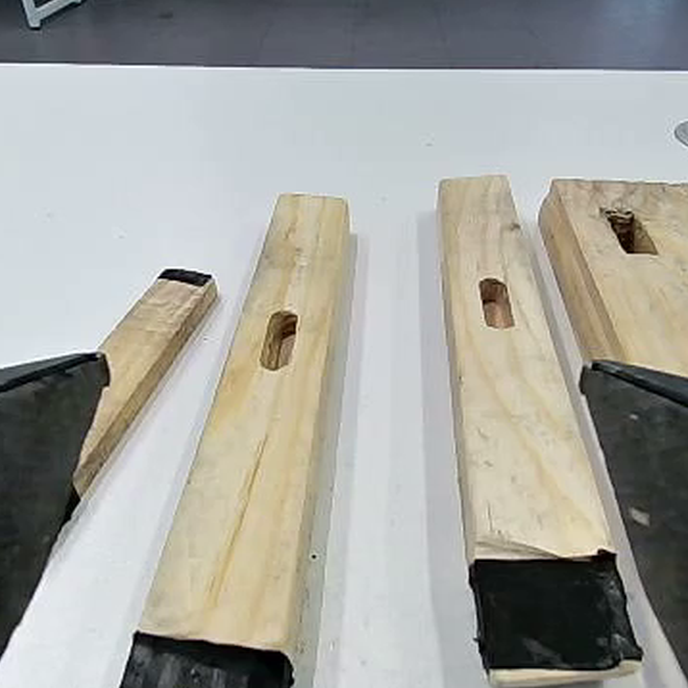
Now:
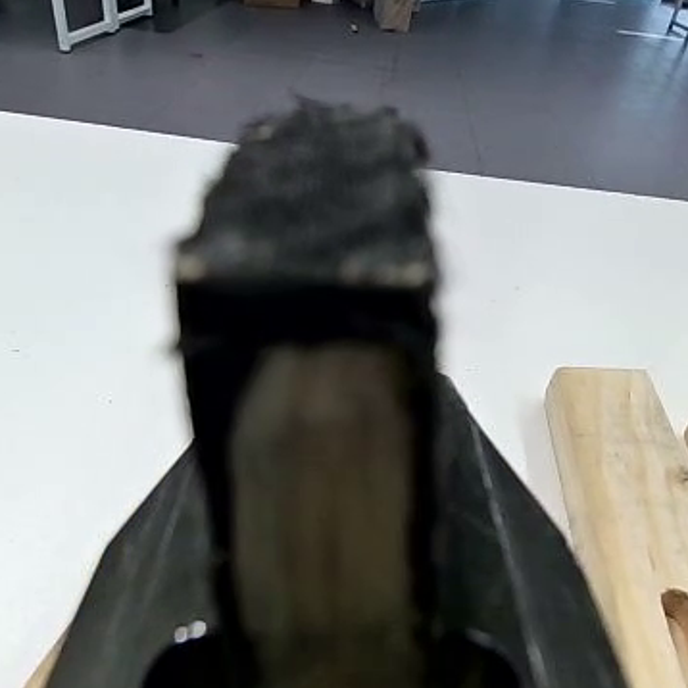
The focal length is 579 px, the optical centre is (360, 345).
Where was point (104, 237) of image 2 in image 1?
[99, 141]
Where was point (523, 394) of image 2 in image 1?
[423, 210]
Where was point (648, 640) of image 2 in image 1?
[465, 300]
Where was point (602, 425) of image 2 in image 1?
[463, 206]
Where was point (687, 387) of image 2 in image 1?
hidden
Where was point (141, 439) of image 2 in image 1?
[144, 255]
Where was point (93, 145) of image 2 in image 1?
[79, 78]
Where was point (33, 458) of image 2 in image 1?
[72, 269]
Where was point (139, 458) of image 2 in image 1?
[144, 265]
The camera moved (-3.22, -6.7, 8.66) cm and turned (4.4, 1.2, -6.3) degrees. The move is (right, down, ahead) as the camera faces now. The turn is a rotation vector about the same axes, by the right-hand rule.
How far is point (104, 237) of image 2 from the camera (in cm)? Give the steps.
Same point in image 1: (99, 141)
Lens distortion: small
With the camera's turn undone = (99, 141) rotated by (-4.4, -1.2, 6.3) degrees = (112, 161)
Parallax in y = 161 - 237 = -76 px
Pixels from centre = 161 - 345 = -184 px
Depth = (focal length * move down - pixels from centre * move ahead) / parallax = (579 * (-6.7) - (-184) * 8.66) / (-76) = (-3879.3 - (-1593.44)) / (-76) = -2285.86 / (-76) = 30.1 cm
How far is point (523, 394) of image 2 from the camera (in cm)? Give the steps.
Same point in image 1: (423, 210)
Lens distortion: small
With the camera's turn undone = (423, 210) rotated by (-4.4, -1.2, 6.3) degrees = (422, 263)
Parallax in y = 263 - 394 = -131 px
Pixels from centre = 263 - 345 = -82 px
Depth = (focal length * move down - pixels from centre * move ahead) / parallax = (579 * (-6.7) - (-82) * 8.66) / (-131) = (-3879.3 - (-710.12)) / (-131) = -3169.18 / (-131) = 24.2 cm
